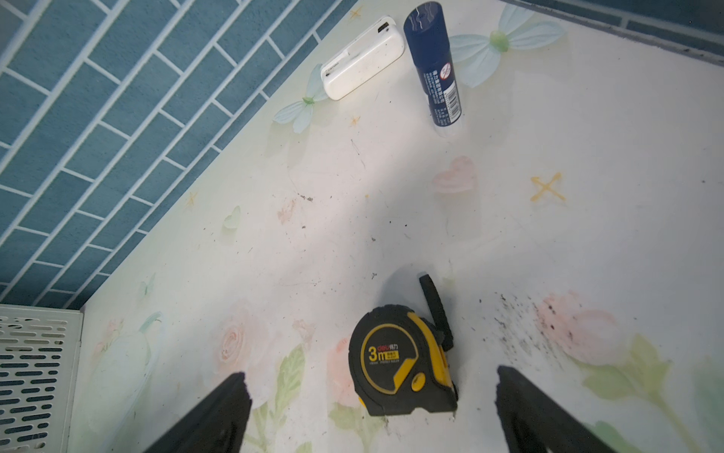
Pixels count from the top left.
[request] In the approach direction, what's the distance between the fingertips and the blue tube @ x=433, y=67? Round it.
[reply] Estimated 0.15 m.
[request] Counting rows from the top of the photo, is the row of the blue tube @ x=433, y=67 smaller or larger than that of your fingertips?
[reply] The row number is smaller for the blue tube @ x=433, y=67.
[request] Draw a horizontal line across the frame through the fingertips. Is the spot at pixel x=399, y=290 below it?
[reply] No.
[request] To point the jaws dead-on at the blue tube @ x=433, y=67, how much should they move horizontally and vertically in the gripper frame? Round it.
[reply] Move 0.05 m right and 0.11 m up.
